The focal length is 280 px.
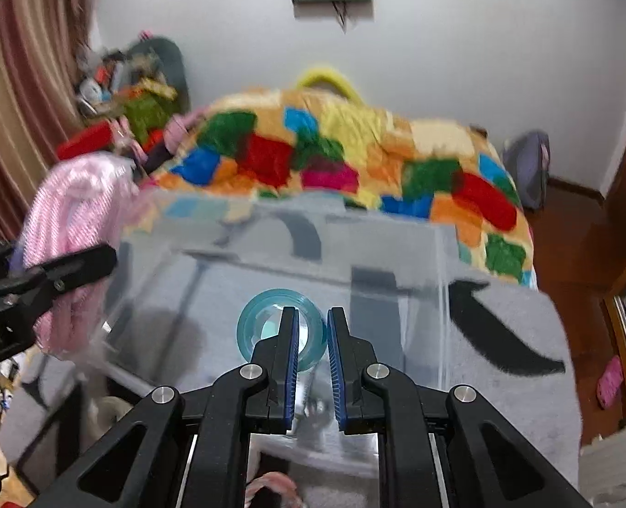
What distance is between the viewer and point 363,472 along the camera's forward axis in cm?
13.6

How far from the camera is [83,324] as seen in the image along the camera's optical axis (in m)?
0.11

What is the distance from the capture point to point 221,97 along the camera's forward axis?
1527mm

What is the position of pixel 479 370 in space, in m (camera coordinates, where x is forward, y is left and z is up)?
(0.176, -0.128, -0.090)

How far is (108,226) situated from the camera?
123 mm

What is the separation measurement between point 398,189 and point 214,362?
580 mm

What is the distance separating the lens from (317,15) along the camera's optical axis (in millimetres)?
1094

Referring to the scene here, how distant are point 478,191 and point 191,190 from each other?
2.033 ft

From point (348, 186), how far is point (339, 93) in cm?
107.2

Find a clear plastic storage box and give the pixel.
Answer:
[406,255]

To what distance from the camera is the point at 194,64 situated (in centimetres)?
135.5

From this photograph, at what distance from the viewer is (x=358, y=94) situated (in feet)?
4.63

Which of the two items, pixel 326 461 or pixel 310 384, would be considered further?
pixel 310 384

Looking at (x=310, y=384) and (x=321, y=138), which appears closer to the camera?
(x=310, y=384)

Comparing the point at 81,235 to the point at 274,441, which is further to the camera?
the point at 274,441

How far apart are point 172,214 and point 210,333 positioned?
0.12 m

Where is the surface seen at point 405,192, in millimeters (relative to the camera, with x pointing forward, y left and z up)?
(628, -217, 143)

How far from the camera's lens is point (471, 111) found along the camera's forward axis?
130.6cm

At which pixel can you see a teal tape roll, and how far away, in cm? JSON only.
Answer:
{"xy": [250, 325], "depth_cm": 12.8}
